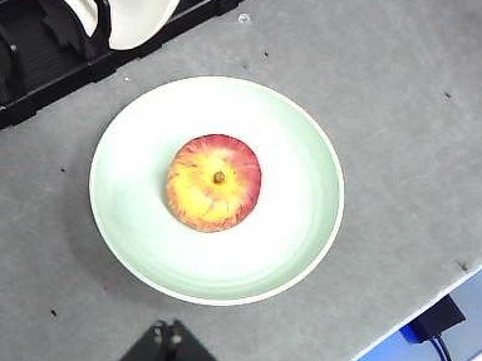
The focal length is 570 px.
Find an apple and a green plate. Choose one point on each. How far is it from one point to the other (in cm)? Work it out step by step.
Apple: at (215, 171), depth ≈ 40.2 cm
Green plate: at (240, 265), depth ≈ 43.9 cm
Difference across the image ≈ 7.3 cm
Depth difference = 43.9 - 40.2 = 3.7 cm
Distance = √(difference across the image² + depth difference²) = √(7.3² + 3.7²) = 8.2 cm
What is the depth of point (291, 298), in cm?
43.7
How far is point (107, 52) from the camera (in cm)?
49.4
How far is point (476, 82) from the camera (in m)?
0.517
